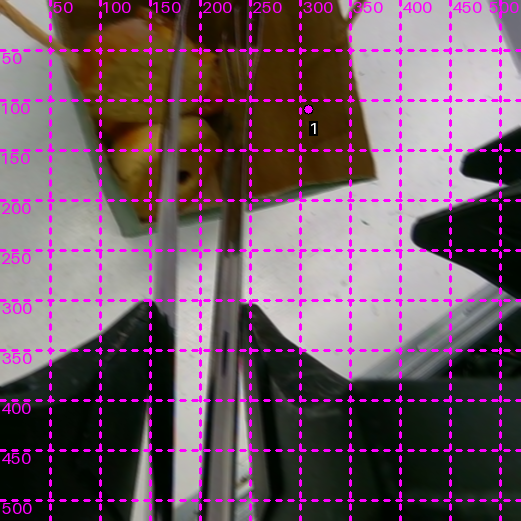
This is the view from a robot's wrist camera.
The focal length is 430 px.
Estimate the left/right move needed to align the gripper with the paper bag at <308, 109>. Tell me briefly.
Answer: Around 5.6 cm to the right.
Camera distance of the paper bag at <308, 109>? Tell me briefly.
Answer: Approximately 23.1 cm.
